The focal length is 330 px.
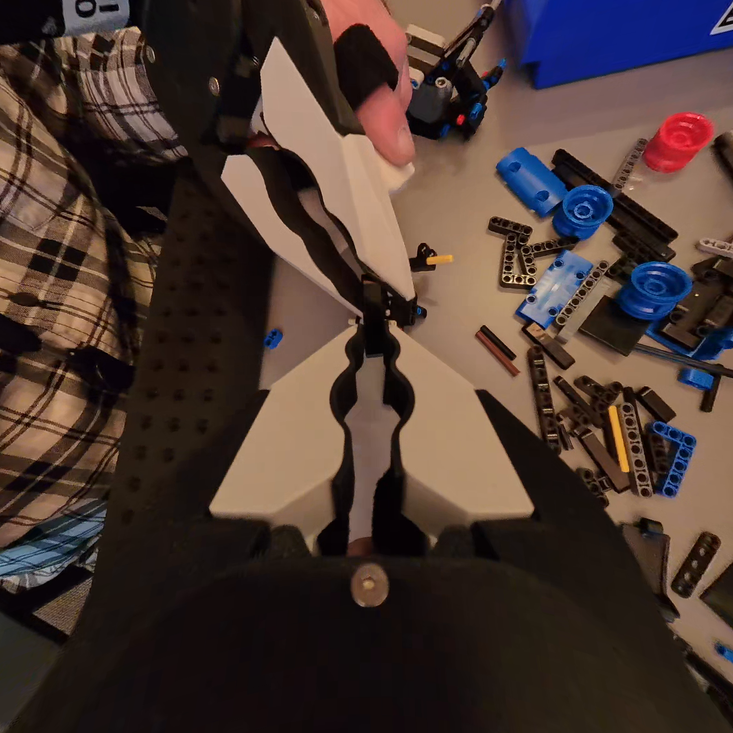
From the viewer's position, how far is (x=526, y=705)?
1.56 inches

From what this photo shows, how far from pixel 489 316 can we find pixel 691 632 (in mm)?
208

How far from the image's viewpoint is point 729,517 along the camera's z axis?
0.605 ft

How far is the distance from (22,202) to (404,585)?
0.30m

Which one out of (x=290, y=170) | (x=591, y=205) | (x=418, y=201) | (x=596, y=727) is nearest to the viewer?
(x=596, y=727)

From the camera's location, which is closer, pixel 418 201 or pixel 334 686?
pixel 334 686

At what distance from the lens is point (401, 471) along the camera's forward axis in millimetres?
72

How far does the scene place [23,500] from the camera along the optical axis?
0.767 ft

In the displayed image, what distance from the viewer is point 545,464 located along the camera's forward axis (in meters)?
0.07

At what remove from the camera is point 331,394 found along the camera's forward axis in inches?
3.68

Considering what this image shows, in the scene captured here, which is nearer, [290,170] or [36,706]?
[36,706]

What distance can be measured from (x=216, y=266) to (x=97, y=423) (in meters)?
0.15

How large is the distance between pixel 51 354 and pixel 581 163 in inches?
15.39

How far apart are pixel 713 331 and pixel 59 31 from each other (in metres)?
0.35

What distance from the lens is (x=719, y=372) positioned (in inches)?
7.53

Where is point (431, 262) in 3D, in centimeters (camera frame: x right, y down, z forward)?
(4.3, -7.0, 21.5)

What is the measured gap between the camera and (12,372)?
20.0cm

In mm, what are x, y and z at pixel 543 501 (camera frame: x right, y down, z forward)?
(36, 27, 66)

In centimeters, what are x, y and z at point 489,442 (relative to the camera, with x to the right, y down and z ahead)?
(2.9, 1.8, 7.8)

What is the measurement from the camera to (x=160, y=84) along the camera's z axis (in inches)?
5.76

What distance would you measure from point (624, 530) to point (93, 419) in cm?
36.1

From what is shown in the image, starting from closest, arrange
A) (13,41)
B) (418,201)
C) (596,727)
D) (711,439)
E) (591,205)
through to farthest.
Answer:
(596,727) → (13,41) → (711,439) → (591,205) → (418,201)
